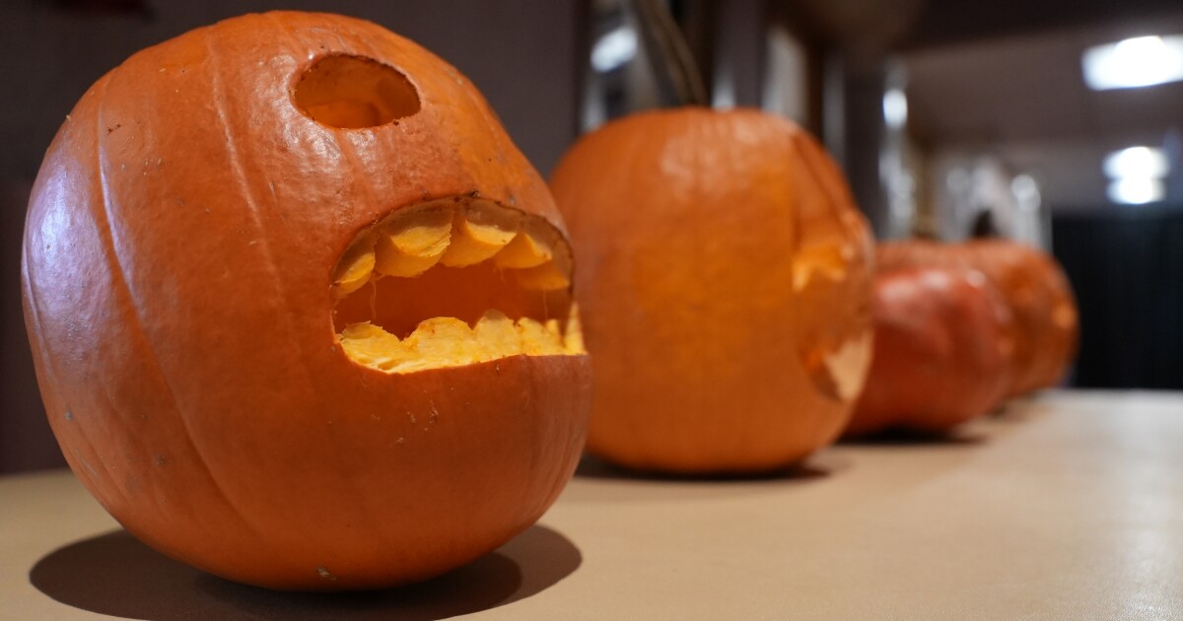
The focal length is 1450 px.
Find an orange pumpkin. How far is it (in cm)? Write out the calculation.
Location: (302, 307)
Edge pixels: (122, 65), (491, 548)
Apparent size = √((491 − 122)² + (548 − 65)²) = 608 px
Actual size ≈ 30.0 cm
Depth = focal length × actual size / apparent size = 1450 × 30.0 / 608 = 71.5 cm
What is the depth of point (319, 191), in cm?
70.2
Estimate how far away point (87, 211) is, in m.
0.714
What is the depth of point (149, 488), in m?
0.705
